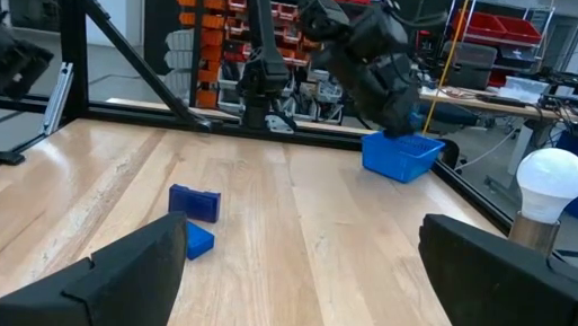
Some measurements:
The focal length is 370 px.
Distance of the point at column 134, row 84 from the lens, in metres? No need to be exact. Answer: around 3.26 metres
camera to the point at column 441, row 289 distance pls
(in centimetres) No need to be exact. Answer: around 10 centimetres
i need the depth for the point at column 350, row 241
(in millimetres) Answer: around 452 millimetres
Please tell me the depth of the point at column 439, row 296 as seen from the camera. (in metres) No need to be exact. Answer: around 0.10 metres
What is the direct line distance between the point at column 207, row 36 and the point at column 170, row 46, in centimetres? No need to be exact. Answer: around 35 centimetres
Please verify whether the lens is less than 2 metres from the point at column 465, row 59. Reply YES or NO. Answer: NO
